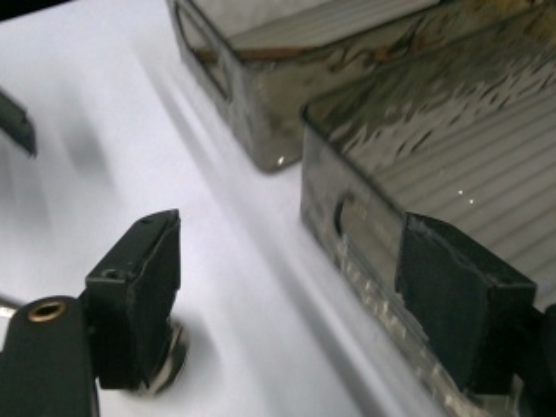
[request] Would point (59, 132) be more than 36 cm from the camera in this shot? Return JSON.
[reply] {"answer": false}
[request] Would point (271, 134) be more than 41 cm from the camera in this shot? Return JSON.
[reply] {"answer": false}
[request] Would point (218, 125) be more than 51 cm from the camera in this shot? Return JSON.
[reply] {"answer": false}
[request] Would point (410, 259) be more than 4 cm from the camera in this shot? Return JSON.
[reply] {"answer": true}
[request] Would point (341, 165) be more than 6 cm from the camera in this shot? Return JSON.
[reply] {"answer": true}
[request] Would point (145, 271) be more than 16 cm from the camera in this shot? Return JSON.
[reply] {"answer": false}
